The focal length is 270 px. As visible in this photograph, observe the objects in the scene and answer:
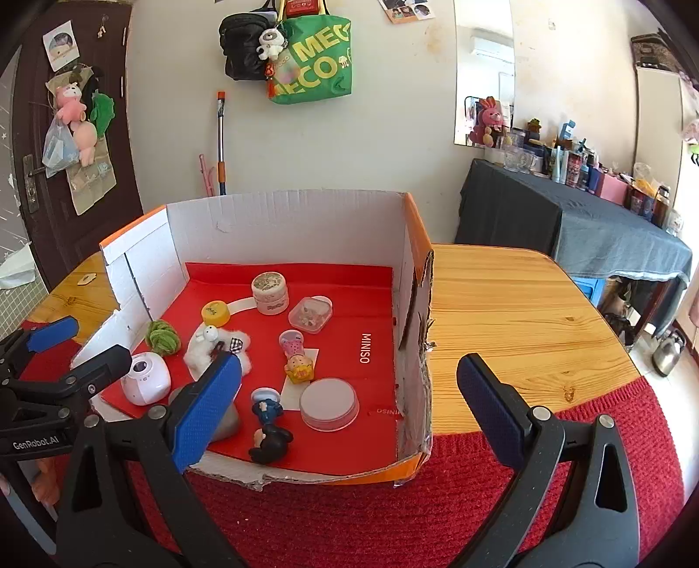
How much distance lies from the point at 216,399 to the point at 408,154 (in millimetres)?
1201

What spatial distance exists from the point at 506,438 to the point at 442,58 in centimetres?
128.4

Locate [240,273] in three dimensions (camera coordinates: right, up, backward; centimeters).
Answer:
(-12.4, 0.6, -29.7)

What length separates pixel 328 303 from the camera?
0.856ft

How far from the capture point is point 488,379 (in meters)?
0.082

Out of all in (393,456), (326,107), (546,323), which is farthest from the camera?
(326,107)

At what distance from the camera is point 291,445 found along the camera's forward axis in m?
0.144

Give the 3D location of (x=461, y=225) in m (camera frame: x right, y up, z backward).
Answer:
(0.546, 0.252, -1.188)

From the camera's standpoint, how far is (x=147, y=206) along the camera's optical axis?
4.208 ft

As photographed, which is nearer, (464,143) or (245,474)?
(245,474)

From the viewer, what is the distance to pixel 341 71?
2.535ft

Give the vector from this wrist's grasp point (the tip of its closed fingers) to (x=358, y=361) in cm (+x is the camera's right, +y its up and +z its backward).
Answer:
(0.7, -3.0, -8.1)

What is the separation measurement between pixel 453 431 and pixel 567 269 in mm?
679

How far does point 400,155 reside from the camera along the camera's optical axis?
3.561 ft

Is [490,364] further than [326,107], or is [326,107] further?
[326,107]

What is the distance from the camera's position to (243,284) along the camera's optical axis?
303mm

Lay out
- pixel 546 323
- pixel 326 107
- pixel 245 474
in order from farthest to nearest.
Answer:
pixel 326 107, pixel 546 323, pixel 245 474

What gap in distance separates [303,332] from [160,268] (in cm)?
18.9

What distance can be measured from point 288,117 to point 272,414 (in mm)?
1189

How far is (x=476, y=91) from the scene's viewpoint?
86.9cm

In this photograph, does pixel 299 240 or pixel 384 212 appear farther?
pixel 299 240

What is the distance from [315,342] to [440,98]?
1.153m

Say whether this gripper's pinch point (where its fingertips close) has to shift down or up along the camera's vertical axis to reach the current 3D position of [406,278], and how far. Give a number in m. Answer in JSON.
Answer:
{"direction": "up", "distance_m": 0.036}

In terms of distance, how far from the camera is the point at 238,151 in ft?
3.622

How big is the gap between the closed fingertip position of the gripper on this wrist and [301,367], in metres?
0.071

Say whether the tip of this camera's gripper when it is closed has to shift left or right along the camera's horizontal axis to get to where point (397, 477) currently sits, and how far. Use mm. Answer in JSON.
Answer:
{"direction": "right", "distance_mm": 25}

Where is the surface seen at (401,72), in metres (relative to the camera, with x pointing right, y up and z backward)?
(0.227, 0.860, -0.870)
